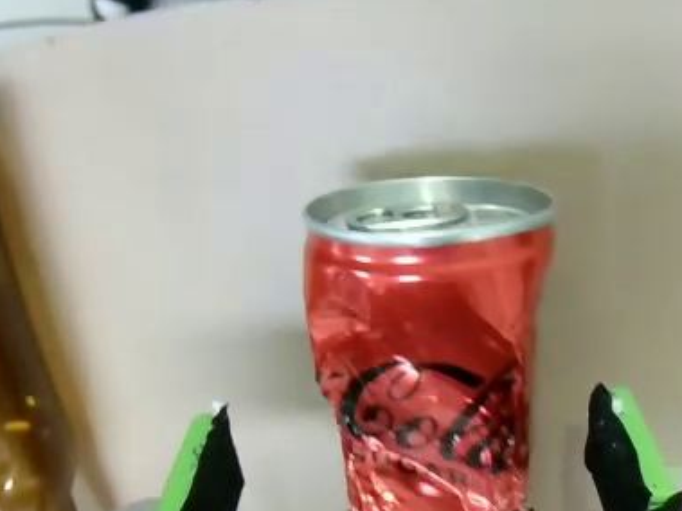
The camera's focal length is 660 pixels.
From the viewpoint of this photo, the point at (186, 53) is seventeen centimetres away.
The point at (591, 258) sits fifteen centimetres from the camera.
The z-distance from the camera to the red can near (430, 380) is twelve centimetres.
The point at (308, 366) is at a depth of nineteen centimetres.
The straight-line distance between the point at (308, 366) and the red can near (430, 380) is seven centimetres.
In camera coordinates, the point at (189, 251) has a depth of nineteen centimetres.
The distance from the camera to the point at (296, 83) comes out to seventeen centimetres.
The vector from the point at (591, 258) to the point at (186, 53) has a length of twelve centimetres.
